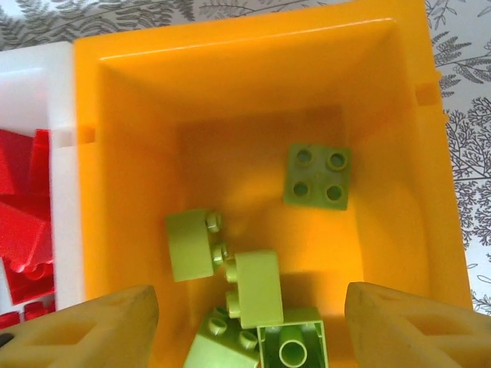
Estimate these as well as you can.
Question: Would a person facing the camera see the green brick seen at 196,251 to the right of the small light green lego seen at 319,169?
Answer: yes

Question: In a mirrored copy of this image, which would be further left, the small light green lego seen at 319,169 or the green brick seen at 196,251?
Answer: the small light green lego

